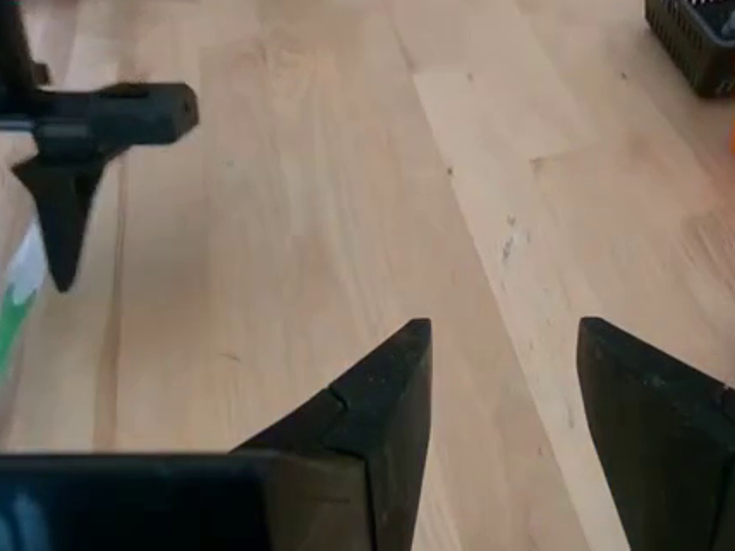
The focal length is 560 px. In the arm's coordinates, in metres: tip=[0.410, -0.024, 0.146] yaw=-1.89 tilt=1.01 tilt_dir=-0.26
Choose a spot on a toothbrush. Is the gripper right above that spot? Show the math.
Toothbrush: at (28, 261)
Where the gripper would land: (507, 503)
Error right in the image ≈ -0.258 m
Error up in the image ≈ 0.123 m
Image right, in the arm's axes = (cos(yaw), sin(yaw)) = (cos(-1.89), sin(-1.89)) = (-0.314, -0.949)
Image up, in the arm's axes = (-sin(yaw), cos(yaw)) = (0.949, -0.314)
Move = error right · image right + error up · image up = -0.258 · (-0.314, -0.949) + 0.123 · (0.949, -0.314) = (0.198, 0.206) m
New position = tip + move = (0.410, -0.024) + (0.198, 0.206) = (0.608, 0.182) m
Length of the move = √(0.198² + 0.206²) = 0.286 m
Lined up (within 0.02 m)? 0.286 ≥ 0.02, so no
